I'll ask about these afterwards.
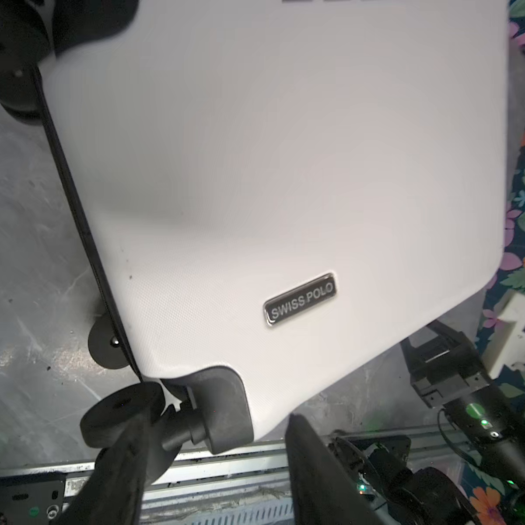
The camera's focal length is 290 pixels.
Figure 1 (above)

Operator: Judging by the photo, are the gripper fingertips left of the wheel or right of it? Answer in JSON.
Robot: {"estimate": "right"}
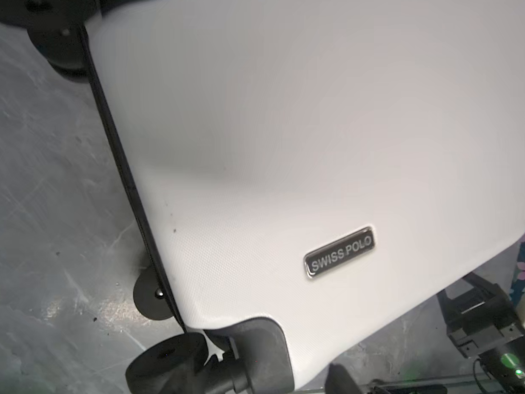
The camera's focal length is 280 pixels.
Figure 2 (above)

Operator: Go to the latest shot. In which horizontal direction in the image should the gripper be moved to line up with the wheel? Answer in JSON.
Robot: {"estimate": "left"}
